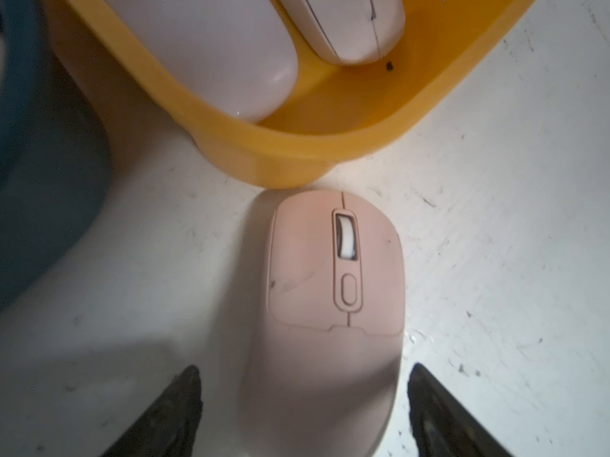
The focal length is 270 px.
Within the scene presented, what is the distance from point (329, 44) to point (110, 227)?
0.402 ft

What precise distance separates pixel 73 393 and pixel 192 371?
0.164 feet

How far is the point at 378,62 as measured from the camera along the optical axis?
0.491ft

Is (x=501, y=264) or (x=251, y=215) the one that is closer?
(x=251, y=215)

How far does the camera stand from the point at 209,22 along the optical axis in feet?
0.341

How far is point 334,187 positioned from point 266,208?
3.6 cm

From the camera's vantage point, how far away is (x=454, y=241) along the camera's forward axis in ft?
0.478

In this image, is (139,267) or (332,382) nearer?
(332,382)

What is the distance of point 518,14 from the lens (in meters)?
0.088

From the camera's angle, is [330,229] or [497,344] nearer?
[330,229]

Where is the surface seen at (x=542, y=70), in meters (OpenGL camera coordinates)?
(0.163, 0.102, -0.183)

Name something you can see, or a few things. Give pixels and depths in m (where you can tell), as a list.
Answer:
- yellow box (286, 158)
- pale pink mouse (332, 306): 0.091 m

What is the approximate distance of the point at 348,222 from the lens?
105 mm

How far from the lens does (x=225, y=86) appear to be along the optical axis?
0.106m

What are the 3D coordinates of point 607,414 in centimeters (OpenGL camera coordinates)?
(16.9, -9.7, -15.1)

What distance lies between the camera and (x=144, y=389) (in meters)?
0.103

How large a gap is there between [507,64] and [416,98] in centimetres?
16.2

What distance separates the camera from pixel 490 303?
0.145 meters
